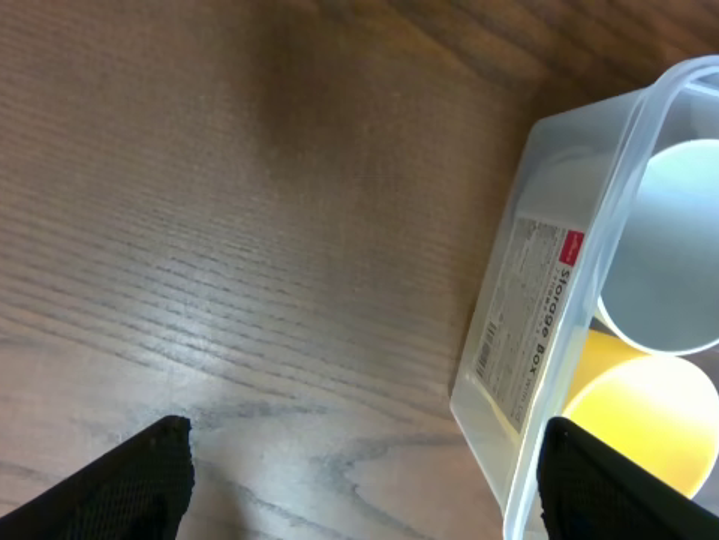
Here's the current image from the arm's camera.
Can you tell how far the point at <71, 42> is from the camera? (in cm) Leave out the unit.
20.1
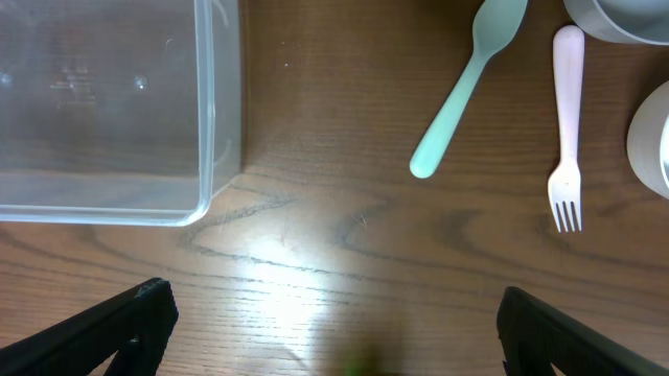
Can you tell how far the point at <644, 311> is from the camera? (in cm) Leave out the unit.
29.3
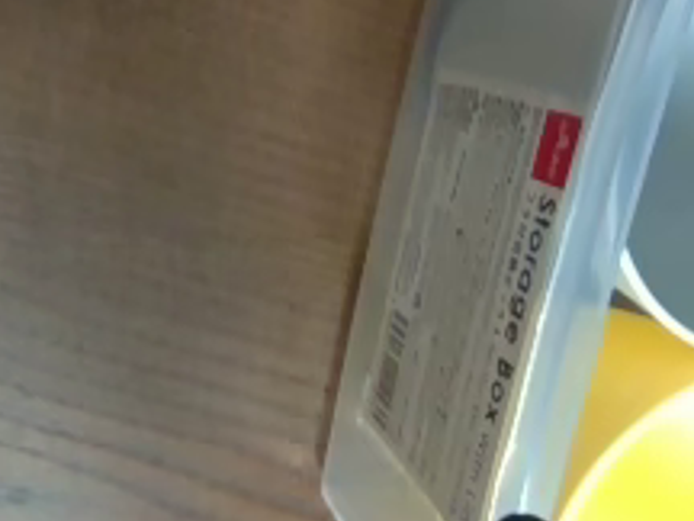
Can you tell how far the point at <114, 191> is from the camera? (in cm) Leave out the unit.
23.7
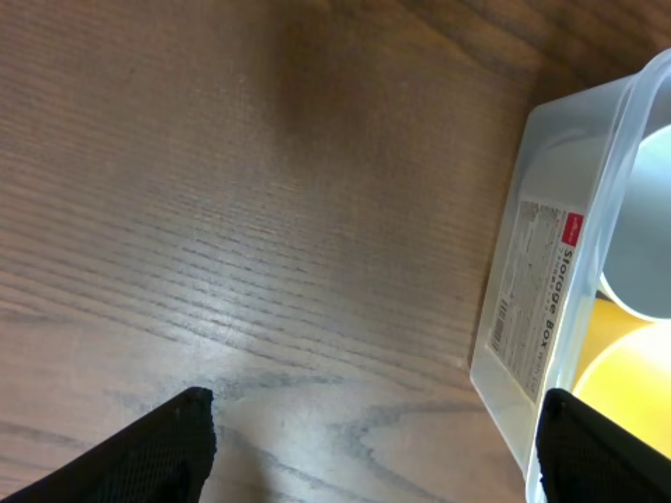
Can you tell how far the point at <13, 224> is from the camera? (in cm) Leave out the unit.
22.4
